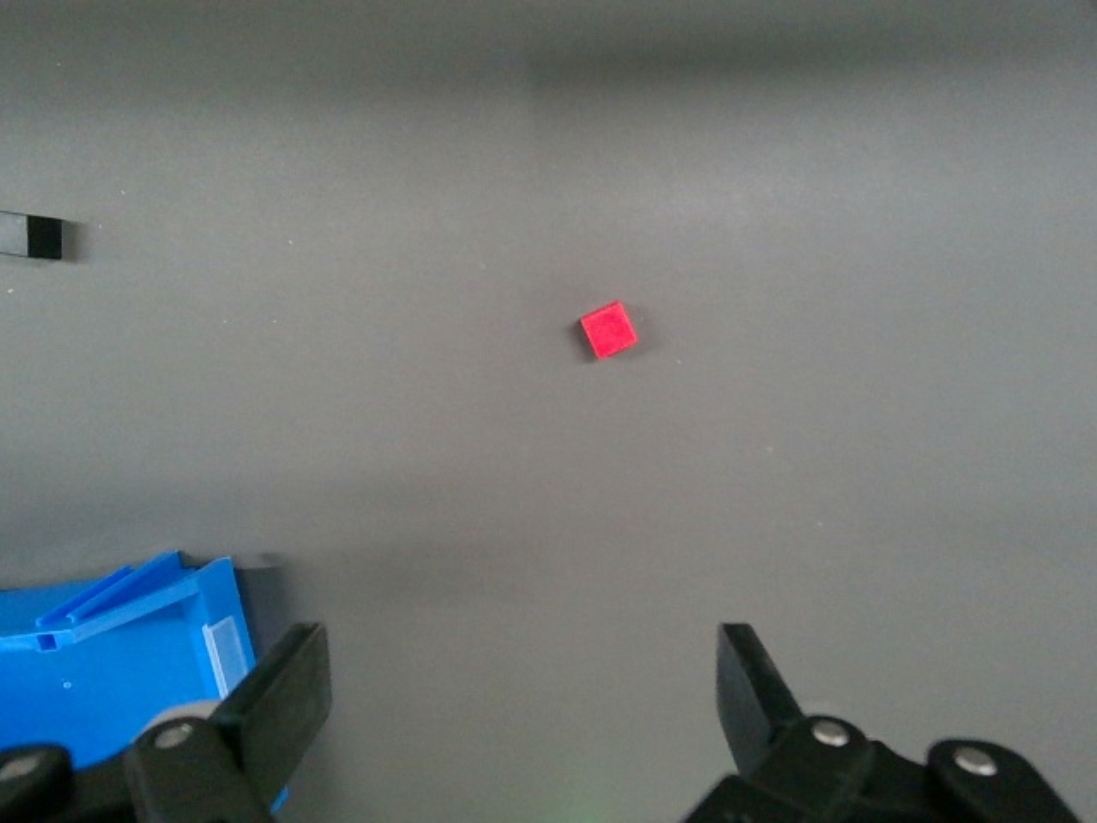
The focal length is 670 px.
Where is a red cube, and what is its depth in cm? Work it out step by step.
Position in the image: (607, 326)
Edge pixels: (600, 309), (618, 350)
Size in pixels = sqrt((618 - 600)^2 + (350 - 309)^2) = 45 px
True size ≈ 3.8 cm
Depth = focal length * true size / size in pixels = 670 * 3.8 / 45 = 56.6 cm
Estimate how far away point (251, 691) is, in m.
0.121
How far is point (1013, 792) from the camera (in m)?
0.089
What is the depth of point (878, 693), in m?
0.631
